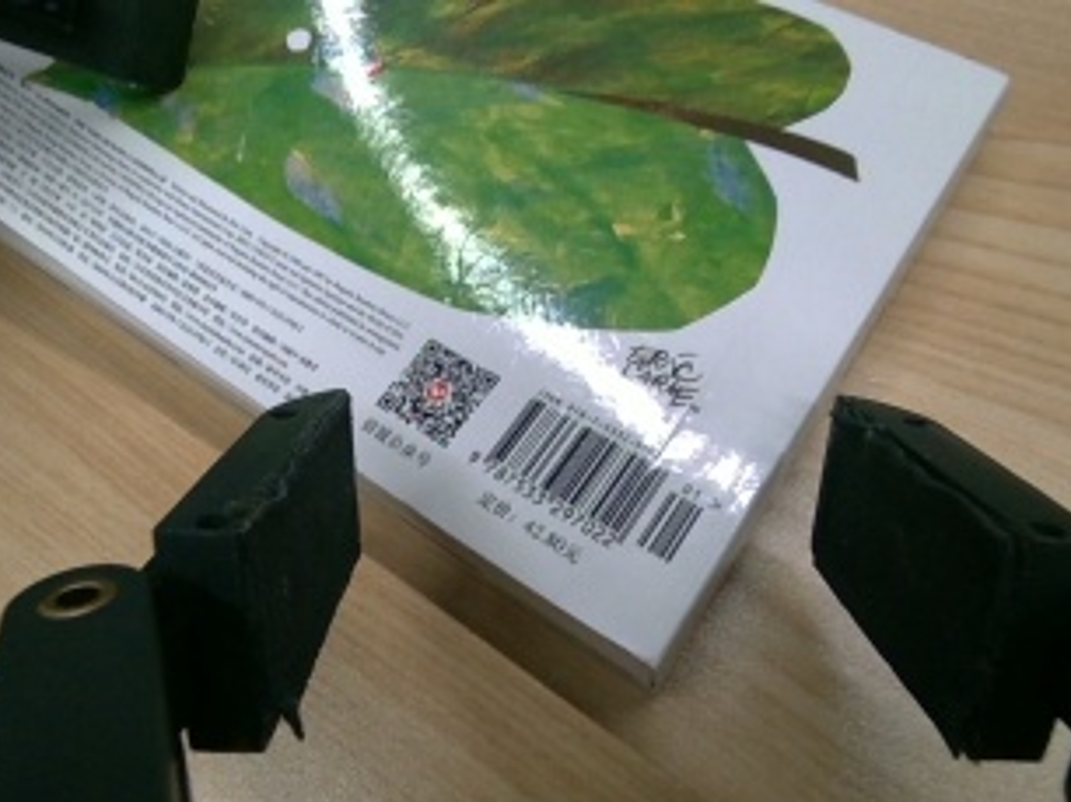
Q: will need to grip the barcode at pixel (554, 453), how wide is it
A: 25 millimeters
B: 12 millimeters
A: B
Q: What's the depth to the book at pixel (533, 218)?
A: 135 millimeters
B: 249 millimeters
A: A
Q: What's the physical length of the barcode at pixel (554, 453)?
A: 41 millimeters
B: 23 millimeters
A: B
